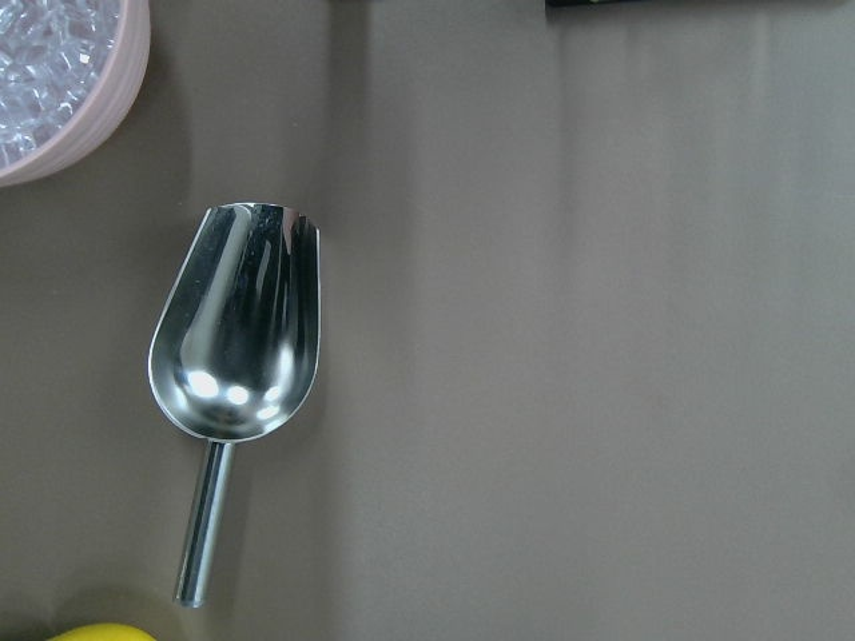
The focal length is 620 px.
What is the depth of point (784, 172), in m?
0.398
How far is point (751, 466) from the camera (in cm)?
40.5
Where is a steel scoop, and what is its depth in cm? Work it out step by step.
Location: (241, 334)
Opposite edges: (149, 371), (282, 425)
Size in the image = √((282 − 149)² + (425 − 371)²) = 144 px
Actual size ≈ 8.3 cm
Distance from the camera = focal length × actual size / size in the image = 620 × 8.3 / 144 = 35.7 cm
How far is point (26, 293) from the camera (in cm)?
39.8
